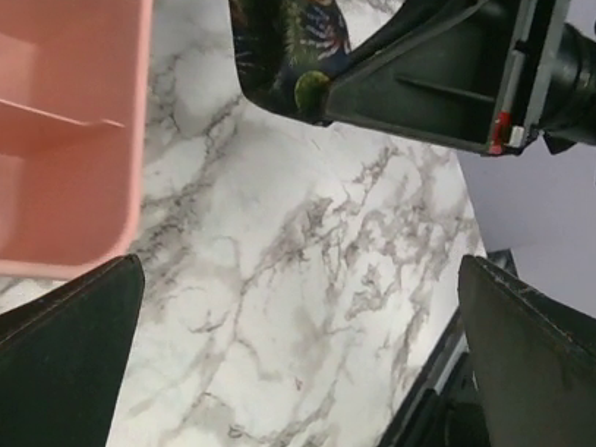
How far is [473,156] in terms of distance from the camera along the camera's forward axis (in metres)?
0.768

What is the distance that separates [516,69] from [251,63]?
12.1 centimetres

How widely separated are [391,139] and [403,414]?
26.9 centimetres

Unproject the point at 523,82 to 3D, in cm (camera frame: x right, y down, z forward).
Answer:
(10.4, -6.5, 25.8)

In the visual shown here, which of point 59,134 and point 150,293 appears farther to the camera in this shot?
point 150,293

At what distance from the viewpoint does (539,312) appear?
0.100 m

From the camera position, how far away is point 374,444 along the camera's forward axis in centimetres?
49.8

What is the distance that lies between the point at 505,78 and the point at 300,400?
27.9 centimetres

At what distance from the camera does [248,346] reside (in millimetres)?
390

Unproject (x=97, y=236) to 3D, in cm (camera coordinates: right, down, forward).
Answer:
(-7.8, 0.5, 22.8)

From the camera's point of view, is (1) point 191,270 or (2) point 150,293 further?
(1) point 191,270

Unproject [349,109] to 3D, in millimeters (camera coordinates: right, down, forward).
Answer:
(21, -48, 237)

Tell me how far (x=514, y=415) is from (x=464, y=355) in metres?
0.584

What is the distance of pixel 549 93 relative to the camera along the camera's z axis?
27.5cm

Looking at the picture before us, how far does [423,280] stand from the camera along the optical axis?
0.609 meters

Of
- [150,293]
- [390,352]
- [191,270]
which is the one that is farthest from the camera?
[390,352]

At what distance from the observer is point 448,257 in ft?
2.194

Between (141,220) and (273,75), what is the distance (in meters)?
0.136

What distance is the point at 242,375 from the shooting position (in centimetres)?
38.4

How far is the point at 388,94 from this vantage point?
24.3cm

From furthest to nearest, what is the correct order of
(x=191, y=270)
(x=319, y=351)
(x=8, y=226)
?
1. (x=319, y=351)
2. (x=191, y=270)
3. (x=8, y=226)

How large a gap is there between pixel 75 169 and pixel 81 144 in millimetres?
11

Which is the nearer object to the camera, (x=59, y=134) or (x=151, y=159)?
(x=59, y=134)
